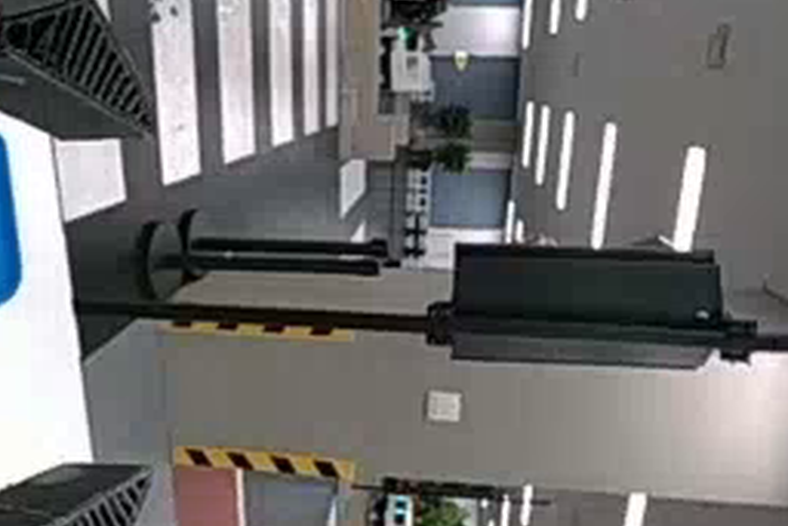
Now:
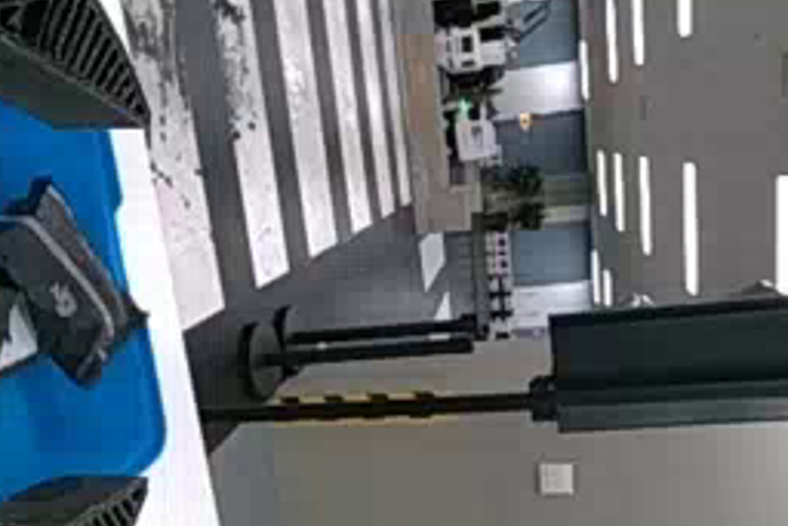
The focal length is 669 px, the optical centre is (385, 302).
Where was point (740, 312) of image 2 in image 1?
[635, 260]
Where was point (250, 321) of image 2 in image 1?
[154, 218]
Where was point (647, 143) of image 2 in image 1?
[575, 99]
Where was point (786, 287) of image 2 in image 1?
[680, 246]
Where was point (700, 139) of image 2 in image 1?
[624, 101]
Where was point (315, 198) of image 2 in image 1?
[236, 103]
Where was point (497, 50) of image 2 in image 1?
out of view
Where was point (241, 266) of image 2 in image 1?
[148, 159]
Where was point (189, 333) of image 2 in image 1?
[79, 221]
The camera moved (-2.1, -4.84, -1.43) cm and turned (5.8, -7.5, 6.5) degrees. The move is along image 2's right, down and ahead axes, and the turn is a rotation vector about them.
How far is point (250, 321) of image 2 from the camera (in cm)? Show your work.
Match in image 1: (154, 218)
Lens distortion: small
Without the rotation = (154, 218) rotated by (-5.8, 7.5, -6.5) degrees = (245, 309)
Parallax in y = 309 - 321 = -12 px
Pixels from centre = 309 - 302 = 7 px
Depth = (focal length * move down - pixels from centre * move ahead) / parallax = (669 * (-4.84) - 7 * (-1.43)) / (-12) = (-3237.96 - (-10.01)) / (-12) = -3227.95 / (-12) = 269.0 cm
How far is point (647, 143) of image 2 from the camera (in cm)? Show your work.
Match in image 1: (575, 99)
Lens distortion: small
Without the rotation = (575, 99) rotated by (-5.8, 7.5, -6.5) degrees = (646, 138)
Parallax in y = 138 - 143 = -5 px, too small to triangulate
Depth by eye ~ 796.2 cm
